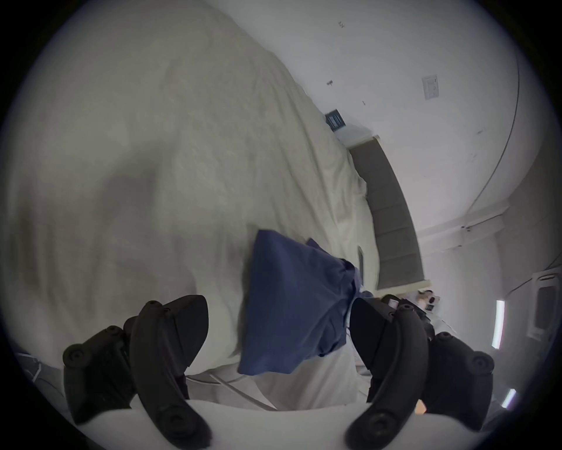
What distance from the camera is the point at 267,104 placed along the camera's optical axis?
28.7 centimetres

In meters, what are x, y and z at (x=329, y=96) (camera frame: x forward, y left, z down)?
(0.898, -0.332, -0.899)

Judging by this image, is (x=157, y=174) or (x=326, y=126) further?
(x=326, y=126)

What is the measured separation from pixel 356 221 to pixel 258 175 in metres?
0.60

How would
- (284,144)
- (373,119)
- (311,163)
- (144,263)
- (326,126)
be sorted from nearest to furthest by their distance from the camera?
(144,263) → (284,144) → (311,163) → (326,126) → (373,119)

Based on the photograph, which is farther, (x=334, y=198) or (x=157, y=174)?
(x=334, y=198)

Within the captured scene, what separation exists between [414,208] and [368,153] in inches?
82.03

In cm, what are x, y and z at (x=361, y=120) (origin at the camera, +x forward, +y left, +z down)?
(105.5, -63.6, -84.2)

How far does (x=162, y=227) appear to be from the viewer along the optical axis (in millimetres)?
103

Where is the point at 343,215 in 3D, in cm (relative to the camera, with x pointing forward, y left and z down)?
(49.1, -19.2, -3.1)

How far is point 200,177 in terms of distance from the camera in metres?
0.14

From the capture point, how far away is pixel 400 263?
0.77 meters

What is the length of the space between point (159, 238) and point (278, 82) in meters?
0.57

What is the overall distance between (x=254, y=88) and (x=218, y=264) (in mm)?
338

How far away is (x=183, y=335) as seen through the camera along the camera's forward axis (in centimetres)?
6.3

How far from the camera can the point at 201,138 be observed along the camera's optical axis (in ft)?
0.48

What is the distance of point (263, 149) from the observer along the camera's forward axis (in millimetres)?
235

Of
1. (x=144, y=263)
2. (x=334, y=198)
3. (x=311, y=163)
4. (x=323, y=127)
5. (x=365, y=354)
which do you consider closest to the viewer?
(x=365, y=354)

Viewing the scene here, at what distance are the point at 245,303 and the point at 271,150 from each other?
0.23 meters

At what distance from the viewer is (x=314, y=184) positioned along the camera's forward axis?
372mm

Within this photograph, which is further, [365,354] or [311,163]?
[311,163]

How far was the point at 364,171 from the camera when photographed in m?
1.08

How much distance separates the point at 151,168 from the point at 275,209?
0.526ft
